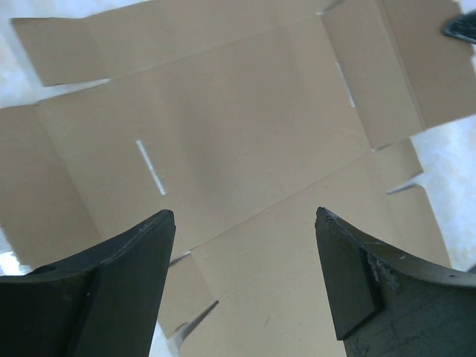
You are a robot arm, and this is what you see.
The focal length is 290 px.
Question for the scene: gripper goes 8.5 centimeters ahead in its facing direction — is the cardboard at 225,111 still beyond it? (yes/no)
yes
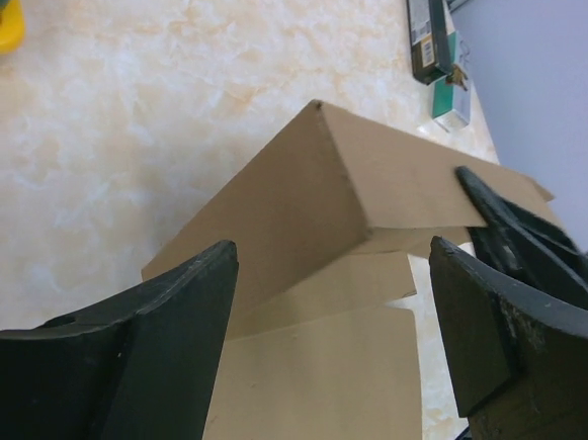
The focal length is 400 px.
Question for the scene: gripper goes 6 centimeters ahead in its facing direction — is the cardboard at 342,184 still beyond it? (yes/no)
no
